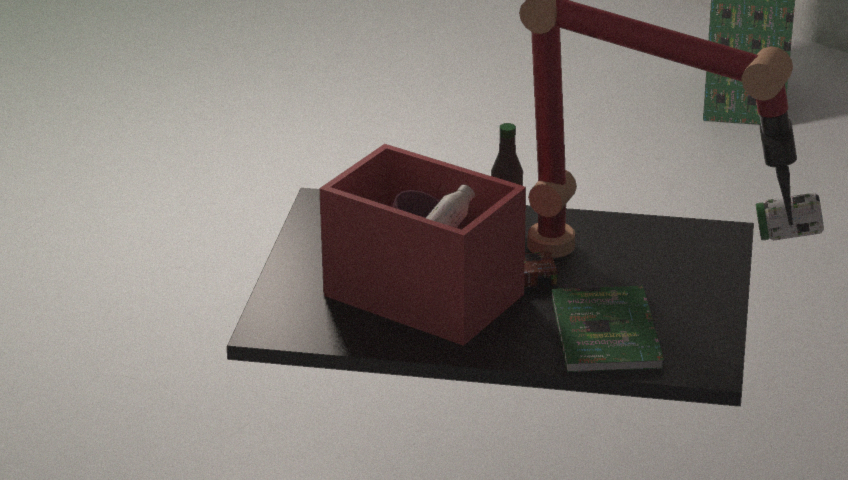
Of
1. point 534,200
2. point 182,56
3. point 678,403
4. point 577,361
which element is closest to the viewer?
point 577,361

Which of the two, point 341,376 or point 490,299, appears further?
point 341,376

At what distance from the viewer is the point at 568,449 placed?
4.337m

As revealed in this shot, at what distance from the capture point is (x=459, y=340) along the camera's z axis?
354.3 centimetres

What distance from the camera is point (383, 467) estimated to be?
4287mm

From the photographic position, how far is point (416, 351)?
138.88 inches

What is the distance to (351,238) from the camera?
3585 mm

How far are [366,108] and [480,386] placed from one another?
1.401m

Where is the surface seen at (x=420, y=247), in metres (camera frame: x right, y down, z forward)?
(-0.006, 0.013, 3.500)

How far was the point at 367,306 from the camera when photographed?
3635 mm

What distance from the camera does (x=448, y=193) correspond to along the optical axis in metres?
3.665

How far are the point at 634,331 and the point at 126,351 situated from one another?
153.9cm

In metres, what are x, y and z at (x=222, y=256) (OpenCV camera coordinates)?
(-0.494, 0.040, 5.036)

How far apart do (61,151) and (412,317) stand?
2190mm

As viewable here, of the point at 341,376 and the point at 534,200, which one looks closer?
the point at 534,200

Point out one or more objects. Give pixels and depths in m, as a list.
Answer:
- book [606,329]: 3.551 m

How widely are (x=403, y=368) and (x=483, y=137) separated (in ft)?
6.994

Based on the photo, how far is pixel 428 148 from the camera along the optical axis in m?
5.517
